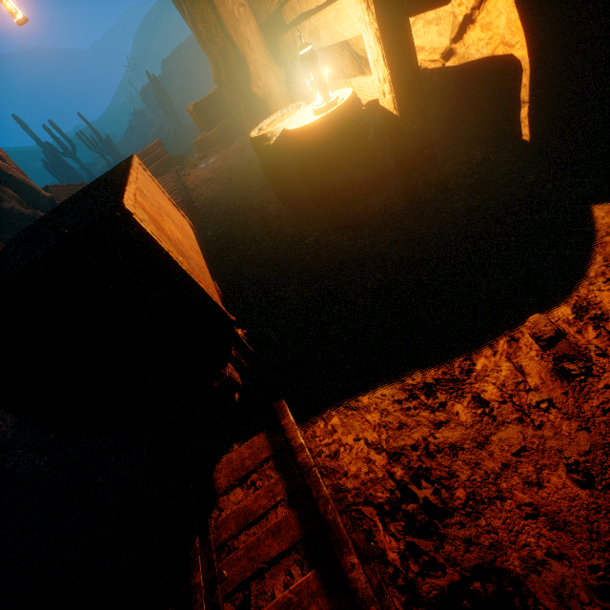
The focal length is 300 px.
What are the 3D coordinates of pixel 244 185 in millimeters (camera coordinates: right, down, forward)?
(-1055, -2085, 5316)

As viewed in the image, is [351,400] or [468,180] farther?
[468,180]

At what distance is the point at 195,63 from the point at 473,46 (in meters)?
37.0

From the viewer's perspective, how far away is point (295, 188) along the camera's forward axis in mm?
3002

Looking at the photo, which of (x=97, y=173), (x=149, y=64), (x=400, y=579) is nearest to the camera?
(x=400, y=579)

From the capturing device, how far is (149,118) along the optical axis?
30.5 metres

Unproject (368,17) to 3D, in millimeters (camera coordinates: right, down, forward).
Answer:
(388, -1757, 1865)

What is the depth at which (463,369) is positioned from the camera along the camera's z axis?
156 centimetres

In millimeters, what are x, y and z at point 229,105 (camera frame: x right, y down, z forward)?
(-1888, -4974, 7598)

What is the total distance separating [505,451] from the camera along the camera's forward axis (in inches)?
49.8

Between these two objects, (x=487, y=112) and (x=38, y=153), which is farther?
(x=38, y=153)

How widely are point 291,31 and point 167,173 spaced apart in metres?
6.95

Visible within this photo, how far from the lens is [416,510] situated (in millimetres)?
1272

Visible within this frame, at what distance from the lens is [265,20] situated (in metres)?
4.32

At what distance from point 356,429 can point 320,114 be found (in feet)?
7.52

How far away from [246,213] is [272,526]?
3.60m

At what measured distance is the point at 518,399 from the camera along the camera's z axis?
53.9 inches

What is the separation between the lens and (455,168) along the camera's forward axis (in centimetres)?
293

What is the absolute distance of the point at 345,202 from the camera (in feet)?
8.58

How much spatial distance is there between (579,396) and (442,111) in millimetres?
2845

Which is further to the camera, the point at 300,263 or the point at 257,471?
the point at 300,263

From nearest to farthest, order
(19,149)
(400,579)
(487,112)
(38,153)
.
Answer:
(400,579)
(487,112)
(38,153)
(19,149)

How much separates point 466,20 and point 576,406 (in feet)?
8.99
